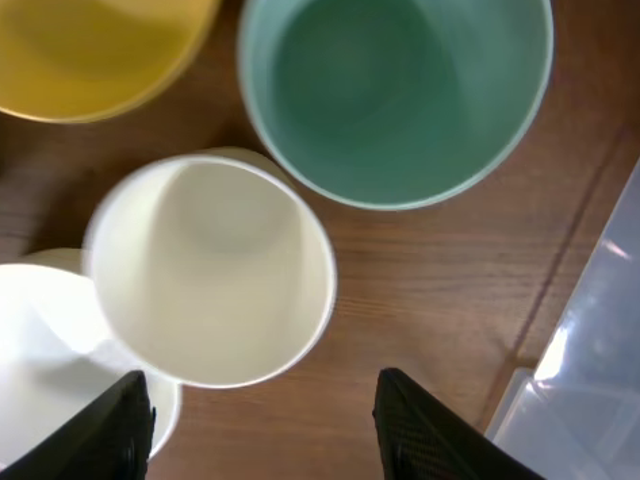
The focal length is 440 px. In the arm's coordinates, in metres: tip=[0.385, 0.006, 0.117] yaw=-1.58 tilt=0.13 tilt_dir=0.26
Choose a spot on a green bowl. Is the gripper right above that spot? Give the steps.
Green bowl: at (394, 79)
Going straight down, the gripper lands at: (275, 229)
Offset right in the image ≈ 0.048 m
Offset up in the image ≈ 0.067 m
Image right, in the arm's axes = (cos(yaw), sin(yaw)) = (cos(-1.58), sin(-1.58)) = (-0.009, -1.000)
Image up, in the arm's axes = (-sin(yaw), cos(yaw)) = (1.000, -0.009)
Move = offset right × image right + offset up × image up = 0.048 × (-0.009, -1.000) + 0.067 × (1.000, -0.009) = (0.067, -0.049) m
Target = tip + move = (0.385, 0.006) + (0.067, -0.049) = (0.452, -0.043) m
Distance to move = √(0.067² + (-0.049)²) = 0.083 m
Lined up (within 0.02 m)? 0.083 ≥ 0.02, so no
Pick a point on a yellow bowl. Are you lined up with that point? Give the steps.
Yellow bowl: at (60, 56)
Going straight down, the gripper lands at: (275, 229)
Offset right in the image ≈ -0.094 m
Offset up in the image ≈ 0.076 m
Image right, in the arm's axes = (cos(yaw), sin(yaw)) = (cos(-1.58), sin(-1.58)) = (-0.009, -1.000)
Image up, in the arm's axes = (-sin(yaw), cos(yaw)) = (1.000, -0.009)
Move = offset right × image right + offset up × image up = -0.094 × (-0.009, -1.000) + 0.076 × (1.000, -0.009) = (0.077, 0.093) m
Target = tip + move = (0.385, 0.006) + (0.077, 0.093) = (0.462, 0.099) m
Distance to move = √(0.077² + 0.093²) = 0.121 m
Lined up (within 0.02 m)? 0.121 ≥ 0.02, so no
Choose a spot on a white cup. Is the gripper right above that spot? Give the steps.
White cup: at (210, 261)
Going straight down, the gripper lands at: (275, 229)
Offset right in the image ≈ -0.032 m
Offset up in the image ≈ -0.017 m
Image right, in the arm's axes = (cos(yaw), sin(yaw)) = (cos(-1.58), sin(-1.58)) = (-0.009, -1.000)
Image up, in the arm's axes = (-sin(yaw), cos(yaw)) = (1.000, -0.009)
Move = offset right × image right + offset up × image up = -0.032 × (-0.009, -1.000) + (-0.017) × (1.000, -0.009) = (-0.017, 0.032) m
Target = tip + move = (0.385, 0.006) + (-0.017, 0.032) = (0.368, 0.038) m
Distance to move = √((-0.017)² + 0.032²) = 0.036 m
Lined up (within 0.02 m)? 0.036 ≥ 0.02, so no
